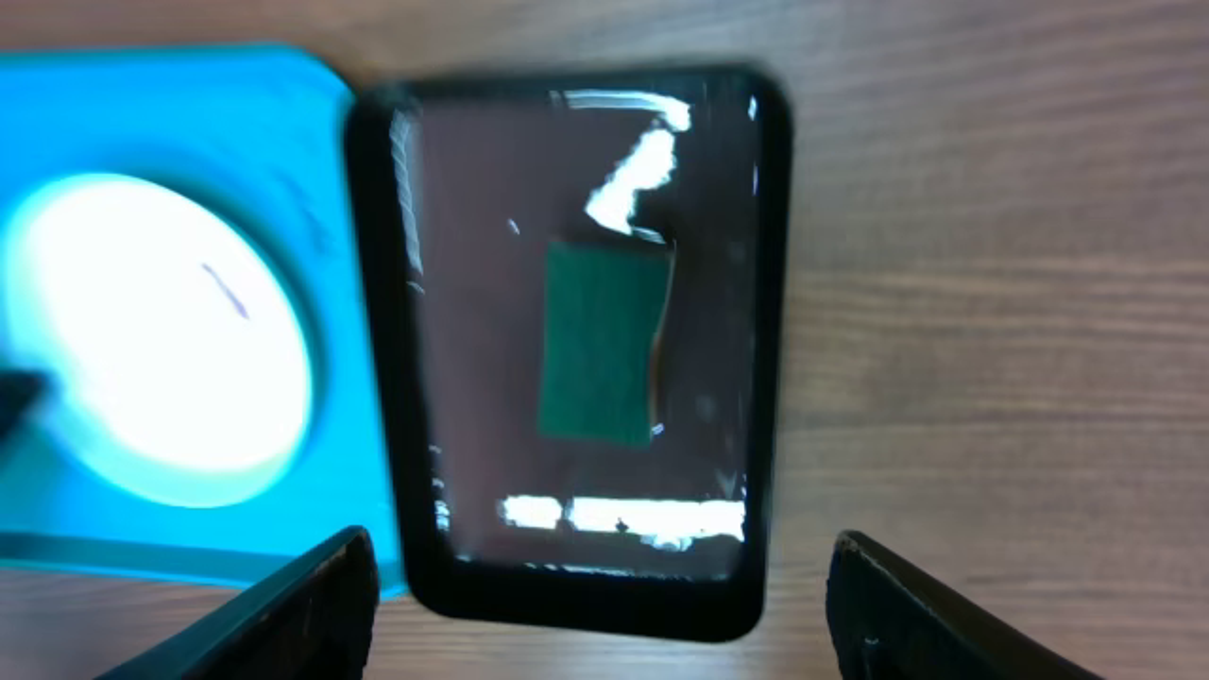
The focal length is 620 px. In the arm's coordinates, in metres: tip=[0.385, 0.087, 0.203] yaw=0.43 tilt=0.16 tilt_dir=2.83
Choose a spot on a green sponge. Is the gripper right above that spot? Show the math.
Green sponge: at (607, 282)
Where the gripper would land: (652, 286)
Offset right in the picture ≈ -0.019 m
Offset up in the picture ≈ 0.002 m
Picture right, in the arm's axes = (cos(yaw), sin(yaw)) = (cos(0.43), sin(0.43)) = (0.909, 0.417)
Picture up, in the arm's axes = (-sin(yaw), cos(yaw)) = (-0.417, 0.909)
Move = offset right * picture right + offset up * picture up = -0.019 * (0.909, 0.417) + 0.002 * (-0.417, 0.909) = (-0.018, -0.006) m
New position = tip + move = (0.385, 0.087) + (-0.018, -0.006) = (0.367, 0.081) m
Length of the move = sqrt((-0.018)^2 + (-0.006)^2) = 0.019 m
Lined up (within 0.02 m)? 0.019 < 0.02, so yes
